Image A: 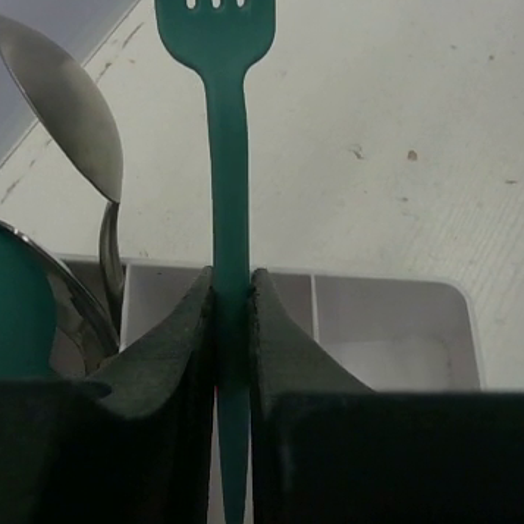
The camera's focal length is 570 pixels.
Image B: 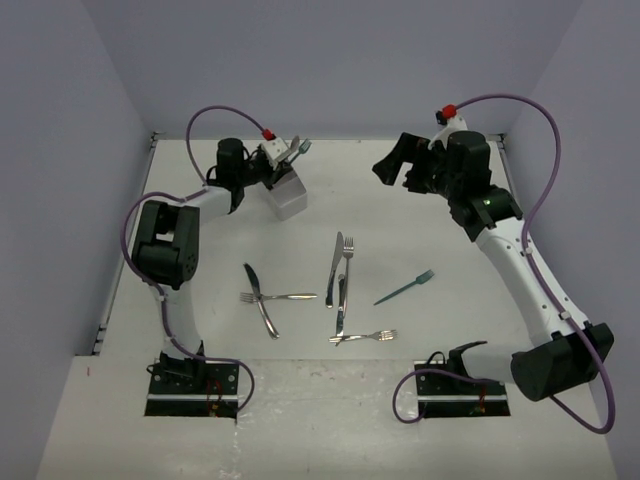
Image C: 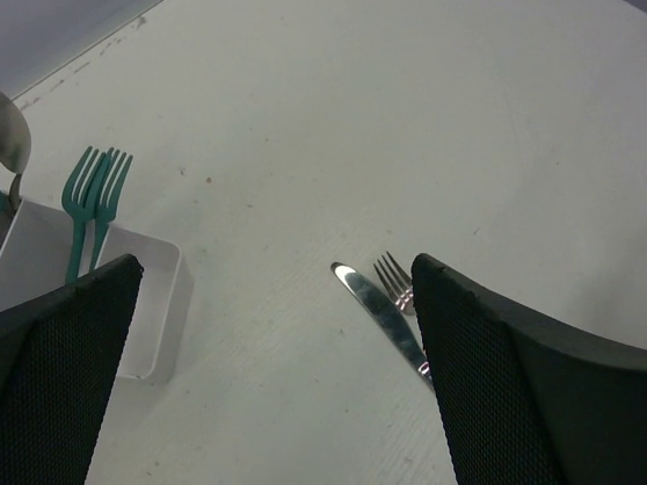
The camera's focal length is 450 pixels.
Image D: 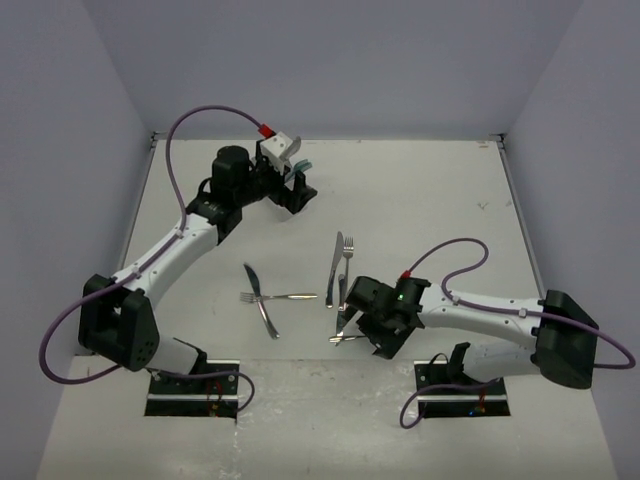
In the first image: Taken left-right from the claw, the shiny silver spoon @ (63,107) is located 3.5 cm left.
